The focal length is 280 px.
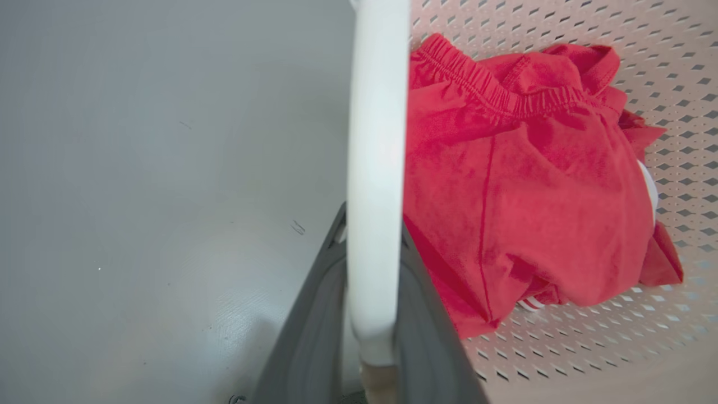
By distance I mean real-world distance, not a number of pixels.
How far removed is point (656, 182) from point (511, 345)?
17.0 centimetres

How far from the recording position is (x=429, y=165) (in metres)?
0.136

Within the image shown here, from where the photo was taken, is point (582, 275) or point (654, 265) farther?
point (654, 265)

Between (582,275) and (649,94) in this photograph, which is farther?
(649,94)

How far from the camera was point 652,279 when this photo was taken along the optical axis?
0.595 feet

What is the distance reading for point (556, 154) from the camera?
0.129 m

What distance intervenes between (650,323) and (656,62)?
169 mm

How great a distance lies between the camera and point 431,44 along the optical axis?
146 mm

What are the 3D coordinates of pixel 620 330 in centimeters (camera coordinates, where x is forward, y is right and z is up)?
(15.9, 16.2, -8.4)

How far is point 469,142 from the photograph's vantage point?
0.141m

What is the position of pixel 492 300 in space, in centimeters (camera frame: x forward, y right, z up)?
(12.4, 6.2, -4.9)

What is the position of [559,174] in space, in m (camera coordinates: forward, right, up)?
(0.120, 0.090, 0.009)

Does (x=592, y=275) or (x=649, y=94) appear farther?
(x=649, y=94)

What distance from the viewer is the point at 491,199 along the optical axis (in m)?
0.117

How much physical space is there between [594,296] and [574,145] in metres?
0.075

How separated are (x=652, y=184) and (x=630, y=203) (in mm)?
66

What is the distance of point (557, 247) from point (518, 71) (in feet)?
0.324

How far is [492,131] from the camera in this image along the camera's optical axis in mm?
149

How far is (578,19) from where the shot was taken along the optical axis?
15.0cm

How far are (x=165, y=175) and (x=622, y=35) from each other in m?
0.349

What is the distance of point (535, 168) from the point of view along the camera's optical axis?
0.404 feet
